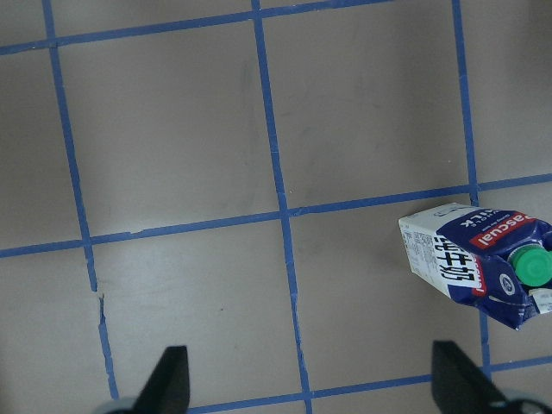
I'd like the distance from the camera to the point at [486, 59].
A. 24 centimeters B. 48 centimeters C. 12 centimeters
B.

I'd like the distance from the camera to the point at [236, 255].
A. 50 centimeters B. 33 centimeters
A.

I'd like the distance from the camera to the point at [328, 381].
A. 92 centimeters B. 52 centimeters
B.

